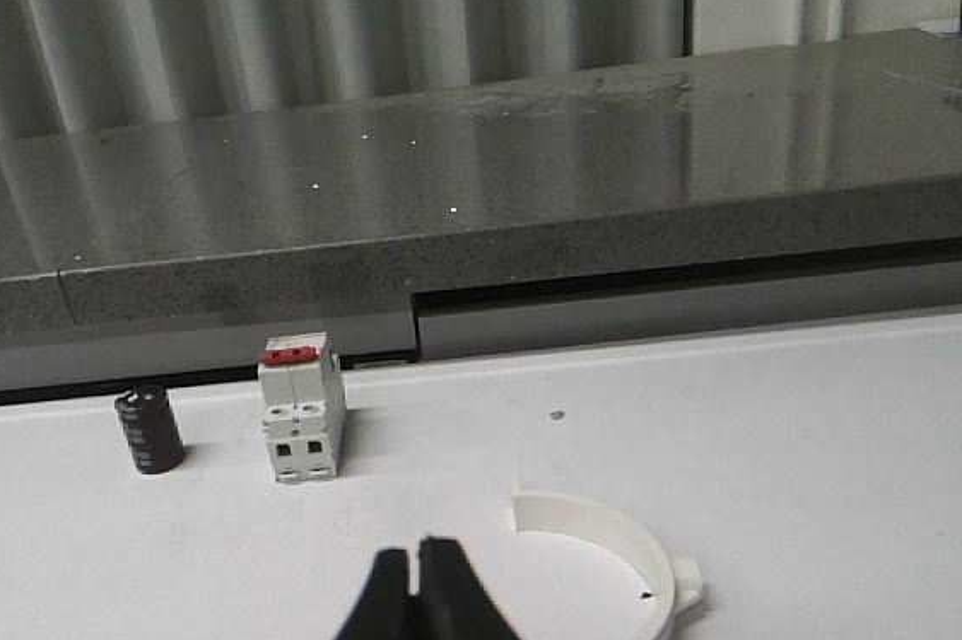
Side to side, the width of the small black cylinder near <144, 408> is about 2.8 cm.
